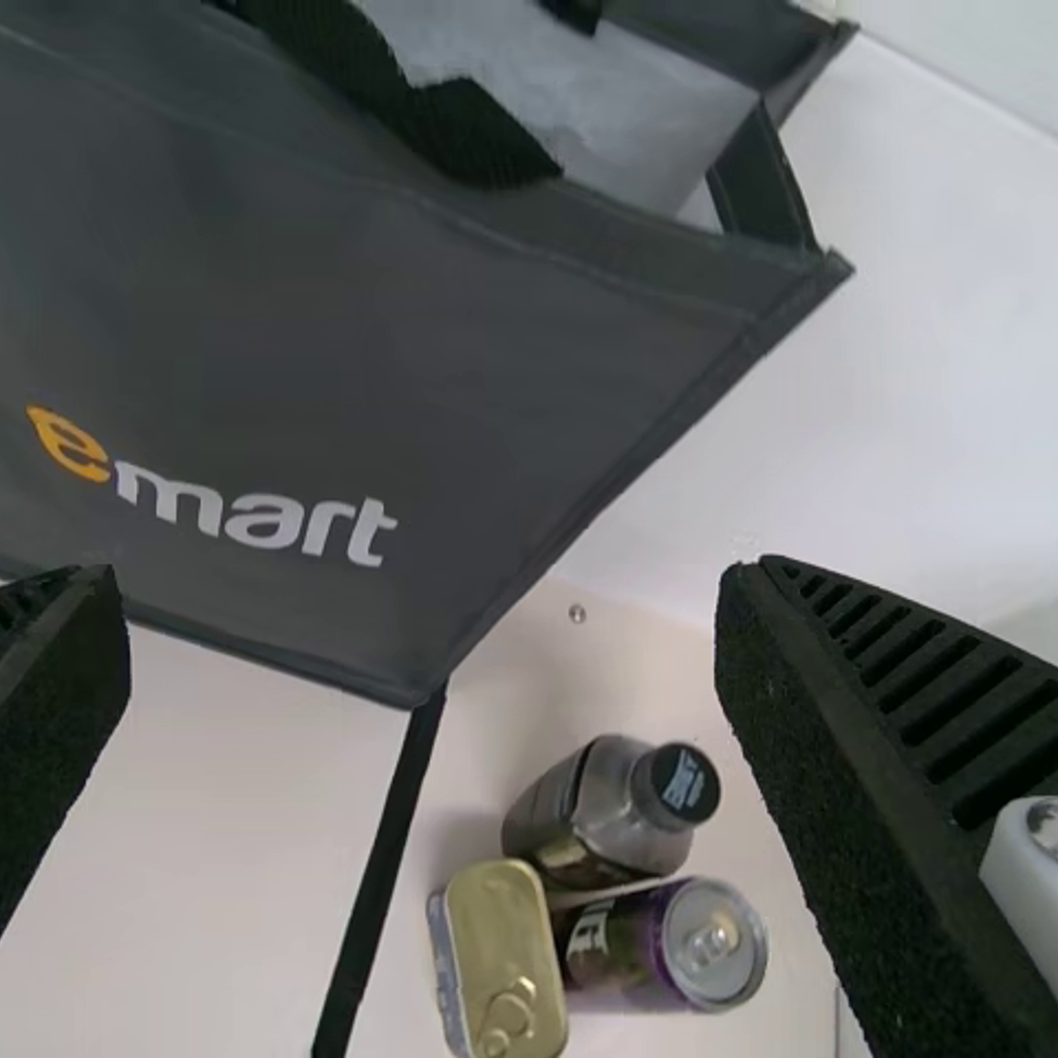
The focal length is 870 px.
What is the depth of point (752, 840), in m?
0.589
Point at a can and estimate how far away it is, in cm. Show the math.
Position in the image: (490, 924)
Edge pixels: (438, 971), (553, 954)
Size in the image = sqrt((553 - 438)^2 + (971 - 954)^2) = 116 px
Physical size: about 6.2 cm
Depth = focal length * physical size / size in the image = 870 * 6.2 / 116 = 46.5 cm
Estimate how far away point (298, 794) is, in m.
0.502
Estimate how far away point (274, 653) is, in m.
0.513
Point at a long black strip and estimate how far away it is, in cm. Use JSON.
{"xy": [382, 869], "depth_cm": 49.8}
